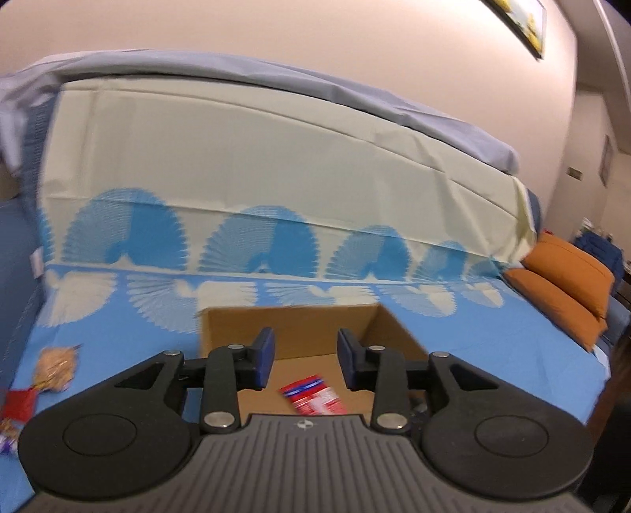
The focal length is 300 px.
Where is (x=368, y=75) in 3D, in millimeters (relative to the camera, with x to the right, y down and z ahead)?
(174, -531, 691)

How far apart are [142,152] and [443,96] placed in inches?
36.06

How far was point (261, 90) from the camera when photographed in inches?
20.65

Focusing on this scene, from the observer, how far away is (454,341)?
1.976 ft

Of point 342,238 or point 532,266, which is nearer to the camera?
point 342,238

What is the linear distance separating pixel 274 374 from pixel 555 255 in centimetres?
124.3

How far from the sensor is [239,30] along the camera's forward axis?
527 millimetres

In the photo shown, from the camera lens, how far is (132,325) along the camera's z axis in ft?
1.434

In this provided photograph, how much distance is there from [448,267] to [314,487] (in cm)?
95.3

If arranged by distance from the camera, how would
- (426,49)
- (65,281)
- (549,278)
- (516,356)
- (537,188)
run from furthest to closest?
(537,188)
(549,278)
(426,49)
(516,356)
(65,281)

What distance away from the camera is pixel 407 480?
4.1 cm

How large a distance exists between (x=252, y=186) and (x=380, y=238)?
0.353 metres

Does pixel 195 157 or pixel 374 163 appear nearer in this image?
pixel 195 157

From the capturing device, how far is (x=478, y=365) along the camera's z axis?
0.536 meters

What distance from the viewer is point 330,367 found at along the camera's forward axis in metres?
0.439

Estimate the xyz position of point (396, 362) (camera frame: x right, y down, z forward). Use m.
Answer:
(0.030, 0.033, 0.092)

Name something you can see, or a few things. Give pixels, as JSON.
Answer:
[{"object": "snacks", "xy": [53, 367]}]

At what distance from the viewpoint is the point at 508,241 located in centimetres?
100.7
